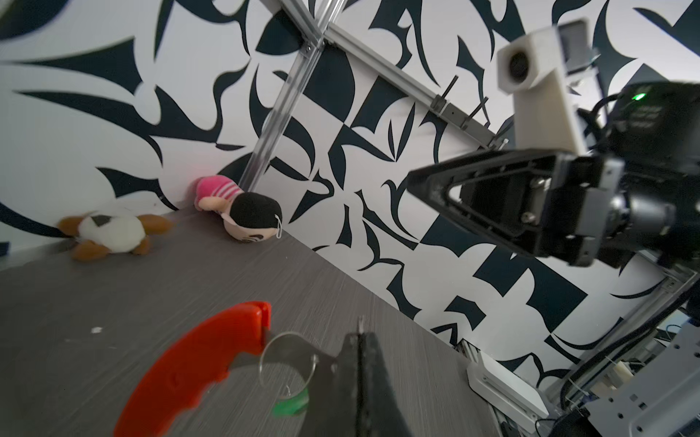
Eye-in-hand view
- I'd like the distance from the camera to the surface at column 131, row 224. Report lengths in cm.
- The camera is 33.2 cm from the surface at column 131, row 224.
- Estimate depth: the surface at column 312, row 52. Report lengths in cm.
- It's about 58.7 cm away.
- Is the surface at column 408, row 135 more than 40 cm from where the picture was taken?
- yes
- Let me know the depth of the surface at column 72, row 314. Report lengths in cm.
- That's 24.8 cm.
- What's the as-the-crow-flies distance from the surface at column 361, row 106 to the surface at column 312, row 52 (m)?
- That's roughly 0.164 m.
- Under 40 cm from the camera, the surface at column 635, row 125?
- yes
